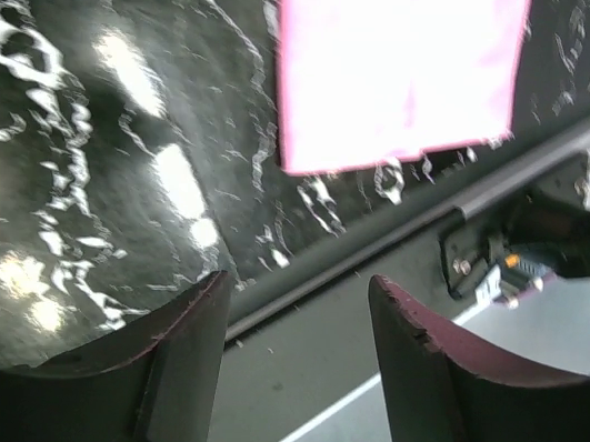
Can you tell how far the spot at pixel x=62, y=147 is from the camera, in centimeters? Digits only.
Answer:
22.6
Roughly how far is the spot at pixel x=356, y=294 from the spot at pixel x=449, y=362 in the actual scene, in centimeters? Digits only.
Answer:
28.7
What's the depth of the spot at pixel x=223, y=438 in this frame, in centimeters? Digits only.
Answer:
34.1
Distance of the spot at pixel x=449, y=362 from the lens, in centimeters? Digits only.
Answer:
7.4
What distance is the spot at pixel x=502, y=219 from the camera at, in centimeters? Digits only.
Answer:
40.0
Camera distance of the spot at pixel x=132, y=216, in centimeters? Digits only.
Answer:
25.4
